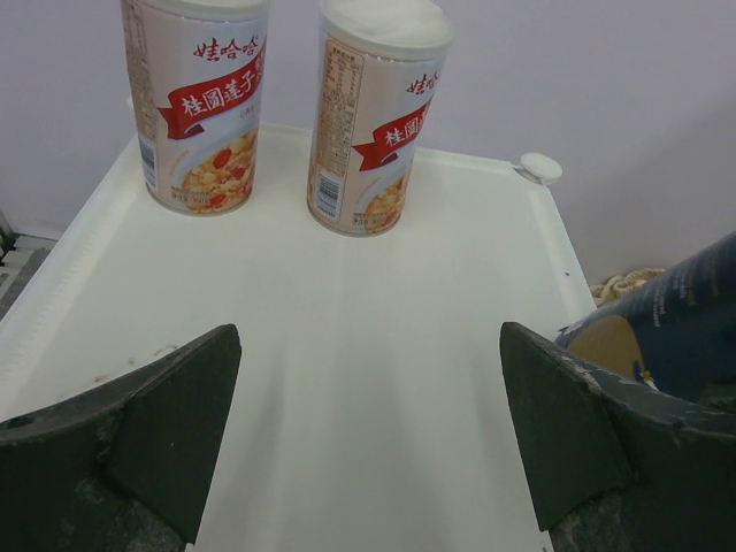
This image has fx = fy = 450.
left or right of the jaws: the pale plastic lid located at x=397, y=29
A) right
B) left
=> A
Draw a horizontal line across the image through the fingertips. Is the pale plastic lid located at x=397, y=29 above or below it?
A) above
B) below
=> A
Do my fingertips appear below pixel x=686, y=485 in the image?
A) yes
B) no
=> B
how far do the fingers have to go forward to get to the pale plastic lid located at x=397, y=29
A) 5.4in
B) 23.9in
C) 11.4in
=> A
